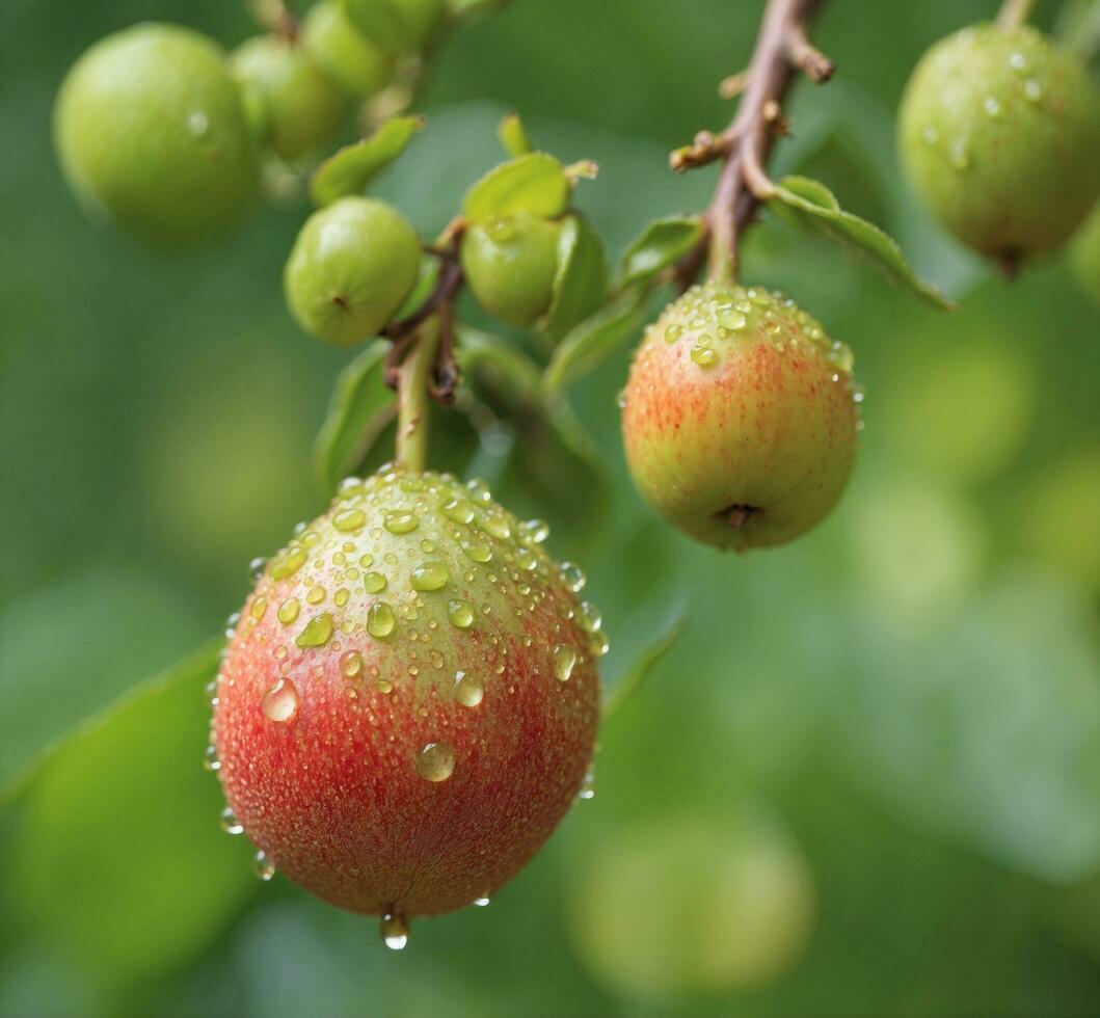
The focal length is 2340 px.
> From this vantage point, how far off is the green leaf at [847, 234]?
260 millimeters.
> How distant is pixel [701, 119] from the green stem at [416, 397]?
176 millimeters.
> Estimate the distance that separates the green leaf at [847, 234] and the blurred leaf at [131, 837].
151 millimeters.
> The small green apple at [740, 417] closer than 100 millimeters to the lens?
No.
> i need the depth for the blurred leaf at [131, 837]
346 millimeters.
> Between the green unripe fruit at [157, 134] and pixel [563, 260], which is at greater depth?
The green unripe fruit at [157, 134].
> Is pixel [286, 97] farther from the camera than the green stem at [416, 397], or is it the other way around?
Pixel [286, 97].
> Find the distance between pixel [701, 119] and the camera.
429 millimeters.
